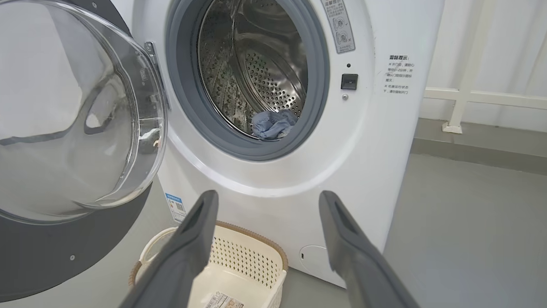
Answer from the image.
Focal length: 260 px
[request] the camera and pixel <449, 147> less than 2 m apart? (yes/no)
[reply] Yes.
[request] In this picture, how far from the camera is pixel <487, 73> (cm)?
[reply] 88.1 cm.
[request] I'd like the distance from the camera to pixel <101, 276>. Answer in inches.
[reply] 23.4 in.
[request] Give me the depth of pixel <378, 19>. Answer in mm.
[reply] 285 mm.
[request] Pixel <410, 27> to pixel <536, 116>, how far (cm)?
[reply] 102.6 cm.
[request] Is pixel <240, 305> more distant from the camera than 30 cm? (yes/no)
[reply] Yes.
